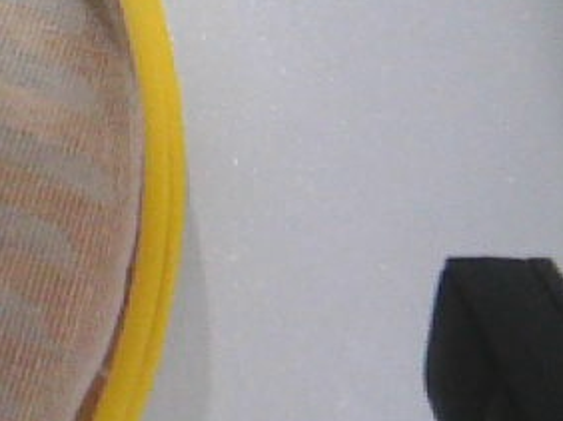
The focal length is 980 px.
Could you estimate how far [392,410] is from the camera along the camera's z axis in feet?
0.786

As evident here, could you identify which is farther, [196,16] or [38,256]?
[196,16]

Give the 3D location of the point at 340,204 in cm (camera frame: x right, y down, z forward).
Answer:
(1.4, -0.2, 24.1)

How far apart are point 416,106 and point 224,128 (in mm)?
47

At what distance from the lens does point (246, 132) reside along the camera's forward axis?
0.240 meters

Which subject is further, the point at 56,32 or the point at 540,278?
the point at 56,32

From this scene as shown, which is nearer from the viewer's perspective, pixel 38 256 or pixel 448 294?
pixel 448 294

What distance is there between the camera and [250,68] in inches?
9.49

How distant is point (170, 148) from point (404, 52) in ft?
0.299

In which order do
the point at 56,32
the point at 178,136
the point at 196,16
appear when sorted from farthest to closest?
the point at 196,16, the point at 56,32, the point at 178,136

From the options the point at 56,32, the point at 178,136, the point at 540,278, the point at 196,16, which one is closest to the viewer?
the point at 540,278

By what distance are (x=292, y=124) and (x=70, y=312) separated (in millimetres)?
74

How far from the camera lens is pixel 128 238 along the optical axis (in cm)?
19.3

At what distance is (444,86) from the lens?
246 millimetres

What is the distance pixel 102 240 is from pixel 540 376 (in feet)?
0.398

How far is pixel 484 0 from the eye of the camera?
9.76 inches

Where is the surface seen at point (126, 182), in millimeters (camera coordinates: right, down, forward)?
(-31, -5, 196)

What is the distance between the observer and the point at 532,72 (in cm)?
24.8

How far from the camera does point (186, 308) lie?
0.236 meters

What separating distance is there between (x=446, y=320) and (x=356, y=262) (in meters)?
0.129

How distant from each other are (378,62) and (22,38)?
0.090m

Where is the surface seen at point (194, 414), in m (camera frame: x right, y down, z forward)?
(-0.021, 0.047, 0.235)

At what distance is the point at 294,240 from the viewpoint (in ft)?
0.787
